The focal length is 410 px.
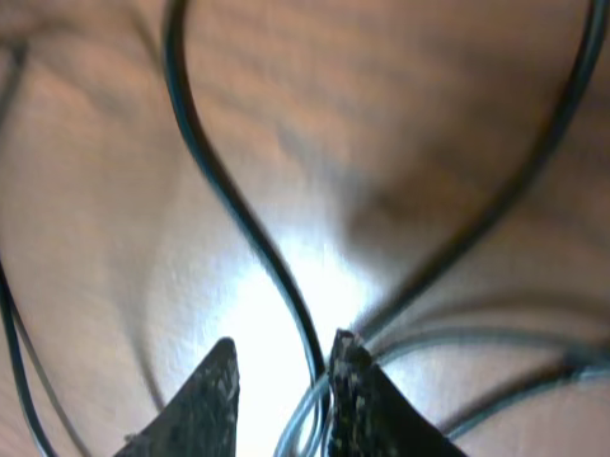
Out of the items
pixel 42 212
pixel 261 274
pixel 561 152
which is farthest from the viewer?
pixel 42 212

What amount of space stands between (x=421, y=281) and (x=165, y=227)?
0.312ft

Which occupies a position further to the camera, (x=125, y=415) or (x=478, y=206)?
(x=125, y=415)

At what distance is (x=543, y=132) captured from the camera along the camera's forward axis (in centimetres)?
12.0

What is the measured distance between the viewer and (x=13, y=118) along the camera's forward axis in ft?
0.56

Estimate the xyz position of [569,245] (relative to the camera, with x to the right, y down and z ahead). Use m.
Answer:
(0.075, 0.005, 0.122)

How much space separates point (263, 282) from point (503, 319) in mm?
78

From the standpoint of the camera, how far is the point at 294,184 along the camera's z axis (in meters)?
0.14

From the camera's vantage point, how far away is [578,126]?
11.8cm

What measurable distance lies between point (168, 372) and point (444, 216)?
0.402ft

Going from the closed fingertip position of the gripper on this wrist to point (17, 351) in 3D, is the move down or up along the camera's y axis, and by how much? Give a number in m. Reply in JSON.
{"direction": "down", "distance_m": 0.025}

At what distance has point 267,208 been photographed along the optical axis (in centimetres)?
14.4

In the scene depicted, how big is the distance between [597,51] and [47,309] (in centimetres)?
22.2

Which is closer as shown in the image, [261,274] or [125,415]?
[261,274]

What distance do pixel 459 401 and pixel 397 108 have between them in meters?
0.10

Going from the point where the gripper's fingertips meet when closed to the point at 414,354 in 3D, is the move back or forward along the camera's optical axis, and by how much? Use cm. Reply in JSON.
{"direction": "forward", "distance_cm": 4.4}

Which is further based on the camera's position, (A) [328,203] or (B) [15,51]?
(B) [15,51]

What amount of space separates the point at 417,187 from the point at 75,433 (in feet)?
0.61

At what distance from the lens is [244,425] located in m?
0.16

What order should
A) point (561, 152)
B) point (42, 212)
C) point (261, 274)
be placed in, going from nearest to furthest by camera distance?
1. point (561, 152)
2. point (261, 274)
3. point (42, 212)

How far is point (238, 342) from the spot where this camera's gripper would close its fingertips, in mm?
64

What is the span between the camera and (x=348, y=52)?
0.428 feet

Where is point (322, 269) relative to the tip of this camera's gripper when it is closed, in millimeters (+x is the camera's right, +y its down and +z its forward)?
(13, -20, 48)

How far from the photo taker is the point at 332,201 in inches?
5.44

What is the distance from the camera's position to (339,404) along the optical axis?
83 mm

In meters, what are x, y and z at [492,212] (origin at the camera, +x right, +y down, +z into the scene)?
(0.055, -0.005, 0.126)

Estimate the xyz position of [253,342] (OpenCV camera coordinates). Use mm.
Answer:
(-19, 42, 153)
